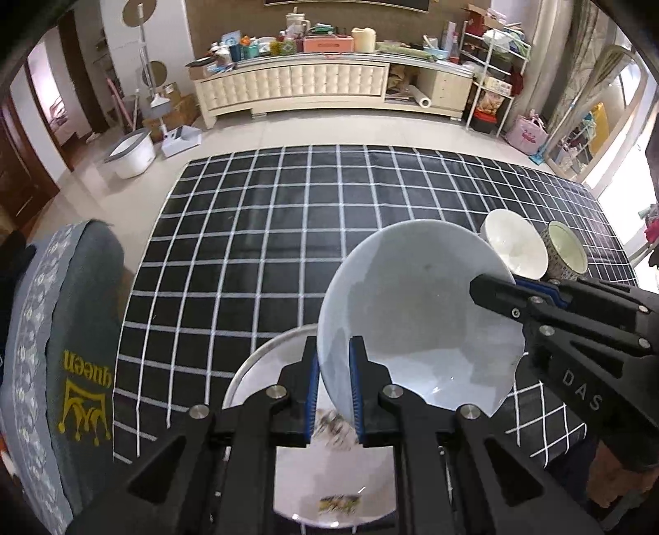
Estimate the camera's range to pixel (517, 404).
I'd estimate 0.212 meters.
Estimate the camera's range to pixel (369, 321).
I'd estimate 0.132 meters.
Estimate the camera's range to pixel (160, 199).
I'd estimate 0.977 meters.
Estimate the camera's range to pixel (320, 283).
I'd estimate 0.290 meters.
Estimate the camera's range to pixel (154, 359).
I'd estimate 0.234 meters.
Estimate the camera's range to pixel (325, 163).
I'd estimate 0.398 meters.
